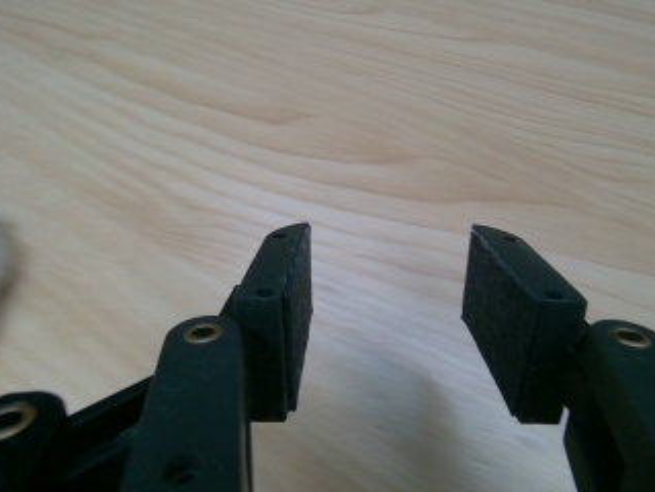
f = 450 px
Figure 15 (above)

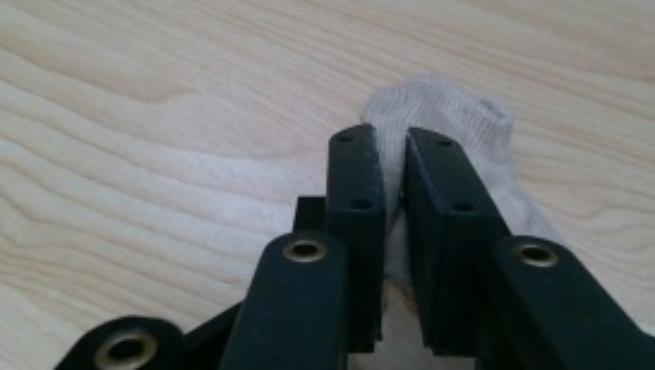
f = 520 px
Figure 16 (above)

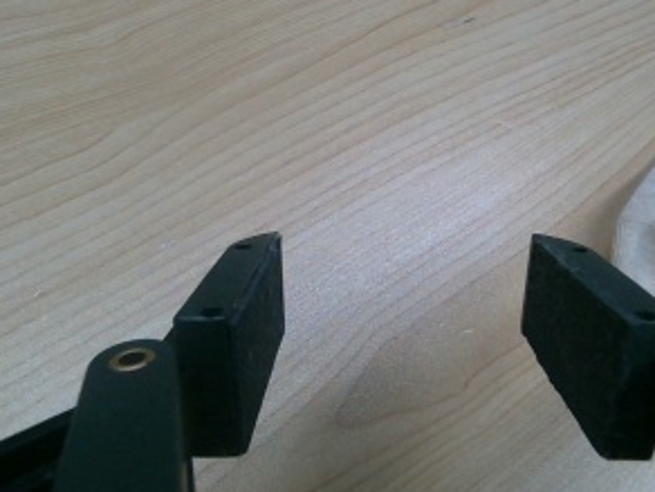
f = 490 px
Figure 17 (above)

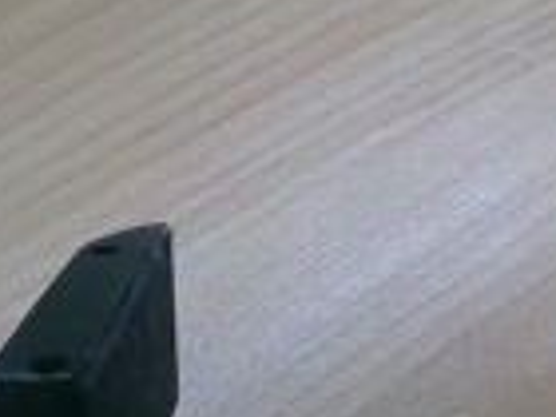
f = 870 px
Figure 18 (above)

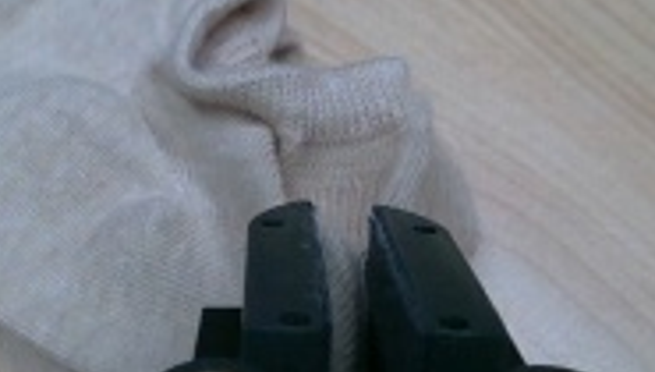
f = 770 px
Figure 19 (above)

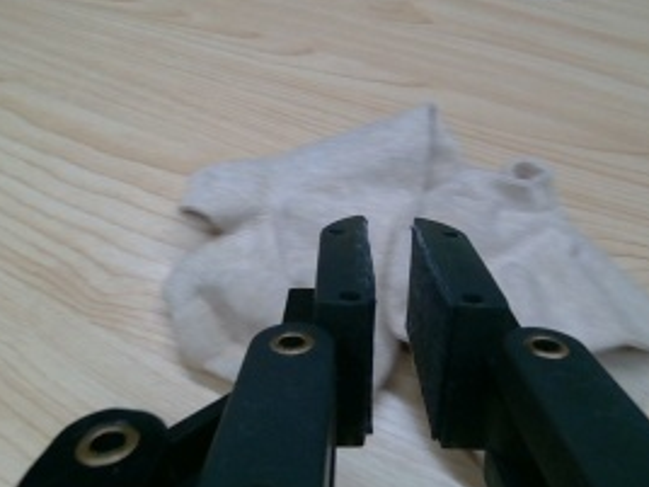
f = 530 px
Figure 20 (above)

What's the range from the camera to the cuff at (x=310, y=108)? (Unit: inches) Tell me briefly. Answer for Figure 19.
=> Close to 5.2 inches.
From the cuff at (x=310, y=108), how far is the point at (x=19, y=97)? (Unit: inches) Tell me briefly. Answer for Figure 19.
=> About 2.1 inches, straight-line.
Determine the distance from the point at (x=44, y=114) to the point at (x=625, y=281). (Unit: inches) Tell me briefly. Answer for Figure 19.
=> Approximately 4.2 inches.
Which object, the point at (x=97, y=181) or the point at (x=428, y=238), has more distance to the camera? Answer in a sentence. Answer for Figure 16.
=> The point at (x=97, y=181) is further.
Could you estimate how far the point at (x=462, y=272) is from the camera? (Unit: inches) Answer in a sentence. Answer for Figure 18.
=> I'd estimate 6.1 inches.
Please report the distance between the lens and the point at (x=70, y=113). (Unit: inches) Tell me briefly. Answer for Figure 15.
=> 8.0 inches or so.
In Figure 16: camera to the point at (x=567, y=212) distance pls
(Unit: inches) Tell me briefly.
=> 6.6 inches.
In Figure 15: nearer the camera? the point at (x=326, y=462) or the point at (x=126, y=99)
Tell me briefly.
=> Looks like the point at (x=326, y=462).
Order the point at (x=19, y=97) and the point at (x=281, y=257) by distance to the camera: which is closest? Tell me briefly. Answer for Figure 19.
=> Looks like the point at (x=281, y=257).
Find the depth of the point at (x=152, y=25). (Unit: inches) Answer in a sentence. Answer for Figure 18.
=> The depth is 7.6 inches.
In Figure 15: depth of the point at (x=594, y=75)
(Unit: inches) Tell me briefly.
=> 7.9 inches or so.
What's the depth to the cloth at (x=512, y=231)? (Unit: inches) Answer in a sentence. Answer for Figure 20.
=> Its depth is about 6.8 inches.
